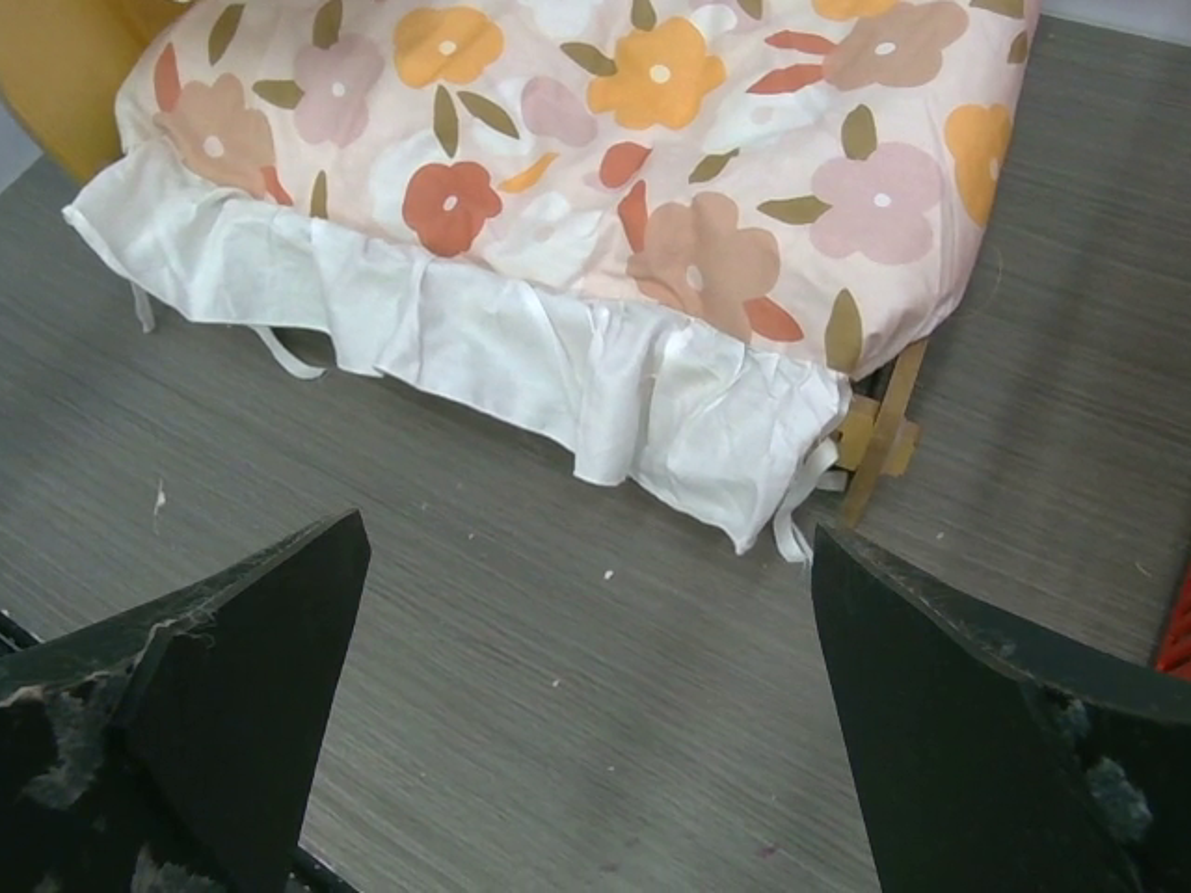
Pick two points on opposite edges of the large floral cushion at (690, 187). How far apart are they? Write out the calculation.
Actual size ≈ 39.9 cm
Edge pixels: (226, 187), (994, 187)
Size in pixels = 994 − 226 = 768 px
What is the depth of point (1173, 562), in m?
0.394
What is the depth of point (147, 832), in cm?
8.0
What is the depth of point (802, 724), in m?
0.384
